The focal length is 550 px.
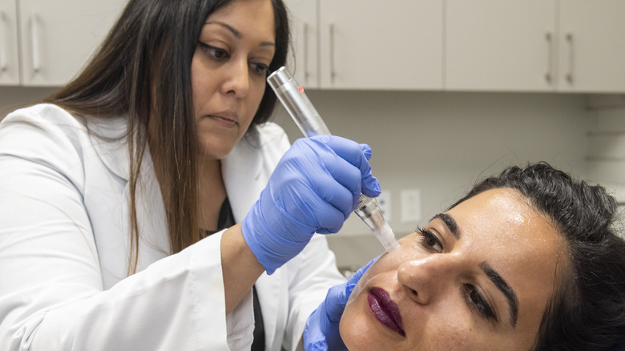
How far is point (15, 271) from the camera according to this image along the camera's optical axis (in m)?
0.94

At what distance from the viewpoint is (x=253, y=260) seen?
95cm

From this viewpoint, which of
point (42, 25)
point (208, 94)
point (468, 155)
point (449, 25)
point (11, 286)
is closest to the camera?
point (11, 286)

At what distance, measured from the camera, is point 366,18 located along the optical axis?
2.17 m

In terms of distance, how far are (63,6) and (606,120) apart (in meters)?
2.62

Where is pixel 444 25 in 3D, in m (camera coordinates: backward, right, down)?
(-2.29, 0.55, -0.63)

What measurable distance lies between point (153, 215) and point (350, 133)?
149 centimetres

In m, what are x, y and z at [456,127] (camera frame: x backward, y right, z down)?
(-2.76, 0.73, -0.24)

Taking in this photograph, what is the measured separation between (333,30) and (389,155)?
757 mm

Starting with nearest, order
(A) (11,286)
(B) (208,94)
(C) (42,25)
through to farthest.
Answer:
(A) (11,286)
(B) (208,94)
(C) (42,25)

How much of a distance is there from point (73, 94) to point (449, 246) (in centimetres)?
92

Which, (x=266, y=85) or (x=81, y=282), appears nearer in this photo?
(x=81, y=282)

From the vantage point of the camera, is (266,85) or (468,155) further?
(468,155)

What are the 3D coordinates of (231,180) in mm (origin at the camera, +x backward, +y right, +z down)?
(-1478, -218, 14)

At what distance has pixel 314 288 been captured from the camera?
5.07ft

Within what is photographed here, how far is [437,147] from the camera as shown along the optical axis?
2.74 meters

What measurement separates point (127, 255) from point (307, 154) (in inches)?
19.9

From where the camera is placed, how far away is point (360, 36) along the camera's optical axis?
2.17 metres

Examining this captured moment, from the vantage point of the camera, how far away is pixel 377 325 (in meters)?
0.98

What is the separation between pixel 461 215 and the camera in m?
1.05

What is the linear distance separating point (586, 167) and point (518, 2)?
114 centimetres

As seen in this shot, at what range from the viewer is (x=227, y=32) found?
1.21 m

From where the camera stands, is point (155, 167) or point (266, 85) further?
point (266, 85)
